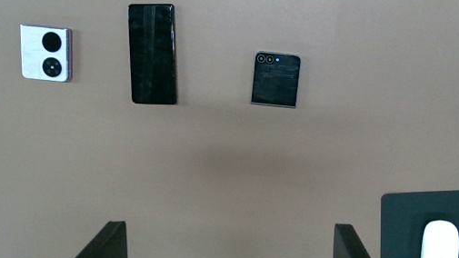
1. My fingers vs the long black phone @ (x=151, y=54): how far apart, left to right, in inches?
5.9 to the left
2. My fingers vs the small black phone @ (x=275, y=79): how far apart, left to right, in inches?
1.7 to the right
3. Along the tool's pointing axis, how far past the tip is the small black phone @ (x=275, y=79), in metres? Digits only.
0.397
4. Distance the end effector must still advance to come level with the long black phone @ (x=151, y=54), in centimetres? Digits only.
39.8
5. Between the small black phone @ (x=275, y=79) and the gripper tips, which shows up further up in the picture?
the small black phone @ (x=275, y=79)
